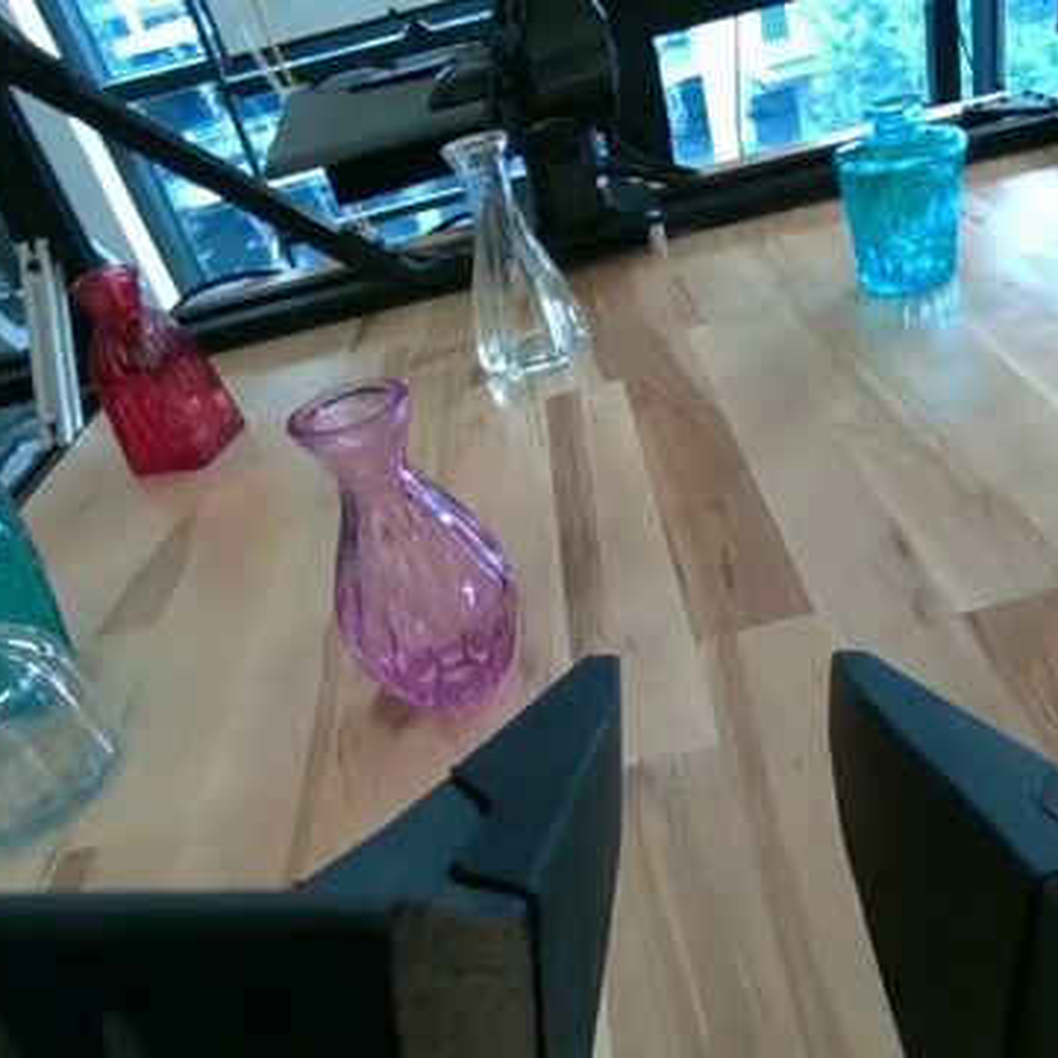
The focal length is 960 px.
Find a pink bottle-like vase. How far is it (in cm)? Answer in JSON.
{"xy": [409, 553], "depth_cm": 30.3}
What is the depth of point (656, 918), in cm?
25.1
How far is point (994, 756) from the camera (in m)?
0.078
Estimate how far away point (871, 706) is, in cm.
8.8
